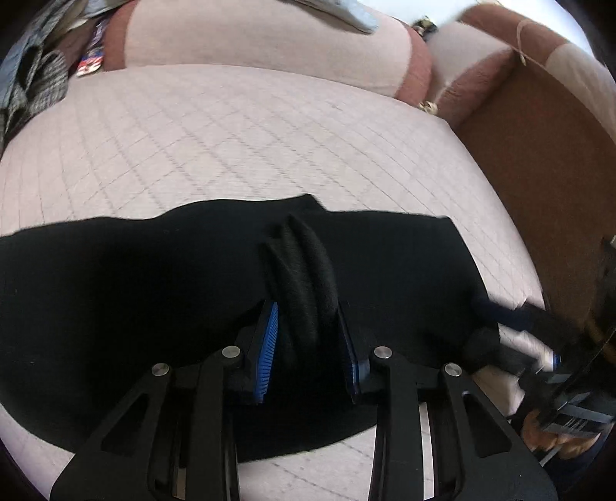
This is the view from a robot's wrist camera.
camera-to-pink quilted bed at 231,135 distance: 0.209 m
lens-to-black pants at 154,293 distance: 0.106 m
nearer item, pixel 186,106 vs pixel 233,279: Pixel 233,279
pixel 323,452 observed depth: 0.102 m
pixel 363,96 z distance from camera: 0.370 m
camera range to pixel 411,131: 0.345 m
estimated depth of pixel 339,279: 0.137 m
